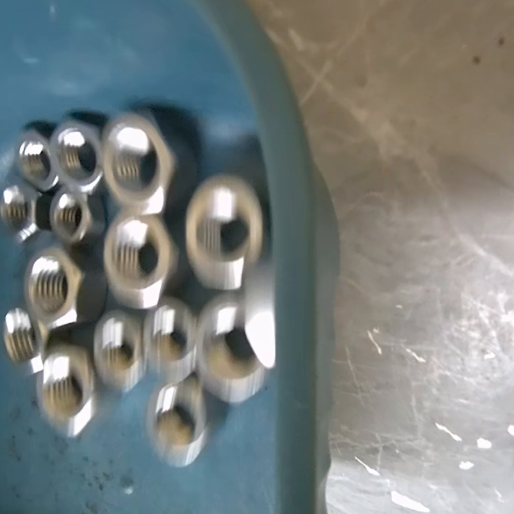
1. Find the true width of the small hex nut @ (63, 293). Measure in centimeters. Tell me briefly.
I'd put it at 2.7 centimetres.
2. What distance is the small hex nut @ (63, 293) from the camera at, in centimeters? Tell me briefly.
Depth: 14.7 centimetres.
